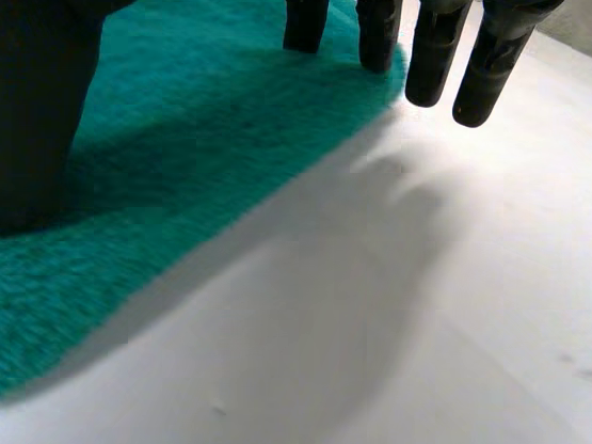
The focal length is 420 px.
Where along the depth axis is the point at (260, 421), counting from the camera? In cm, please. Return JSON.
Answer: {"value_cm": 9.9}
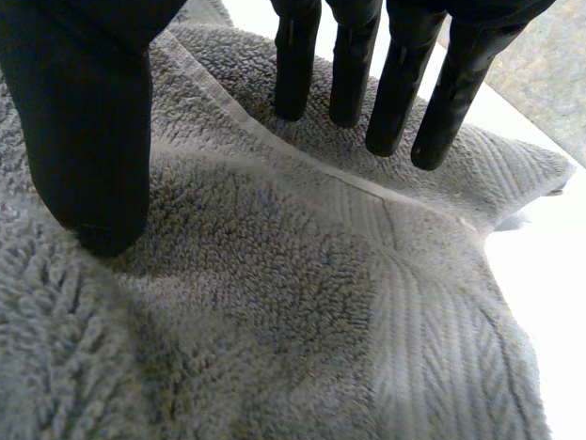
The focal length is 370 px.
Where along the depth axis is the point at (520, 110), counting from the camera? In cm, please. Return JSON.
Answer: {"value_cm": 57.9}
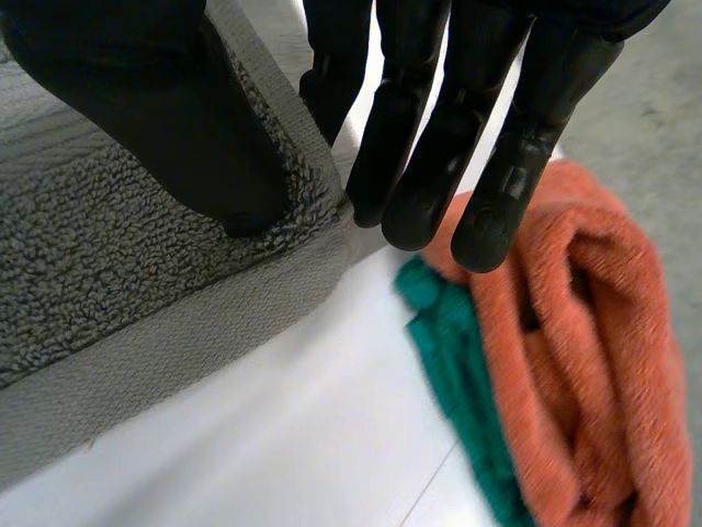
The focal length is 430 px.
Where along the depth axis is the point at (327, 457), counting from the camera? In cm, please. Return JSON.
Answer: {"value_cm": 21.3}
